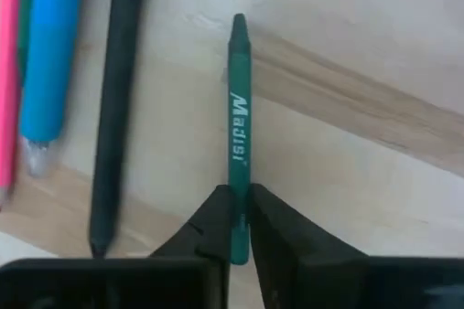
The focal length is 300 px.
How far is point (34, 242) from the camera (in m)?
0.118
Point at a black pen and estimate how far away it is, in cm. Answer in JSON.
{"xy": [119, 99], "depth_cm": 10.2}
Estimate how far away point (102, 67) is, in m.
0.103
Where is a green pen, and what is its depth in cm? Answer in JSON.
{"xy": [237, 117], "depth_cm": 9.2}
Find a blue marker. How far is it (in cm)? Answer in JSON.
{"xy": [48, 62], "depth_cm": 9.9}
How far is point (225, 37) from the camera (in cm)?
10.0
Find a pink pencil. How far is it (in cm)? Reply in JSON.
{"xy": [5, 89], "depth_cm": 10.3}
